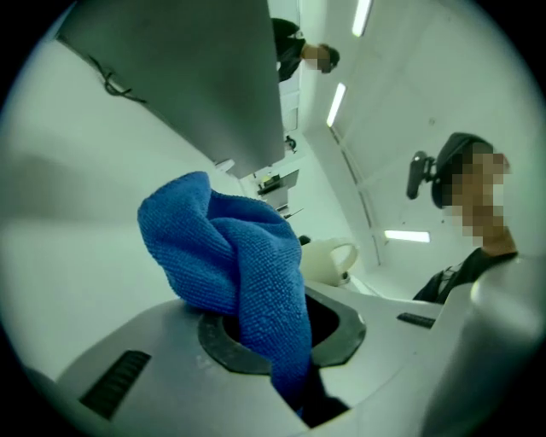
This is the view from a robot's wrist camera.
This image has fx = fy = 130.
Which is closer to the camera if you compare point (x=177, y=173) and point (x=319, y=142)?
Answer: Point (x=177, y=173)
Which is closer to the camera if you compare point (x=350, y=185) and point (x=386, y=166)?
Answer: Point (x=386, y=166)
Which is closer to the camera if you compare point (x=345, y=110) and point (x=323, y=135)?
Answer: Point (x=345, y=110)
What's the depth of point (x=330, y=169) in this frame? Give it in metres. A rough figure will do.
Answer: Around 3.4 m
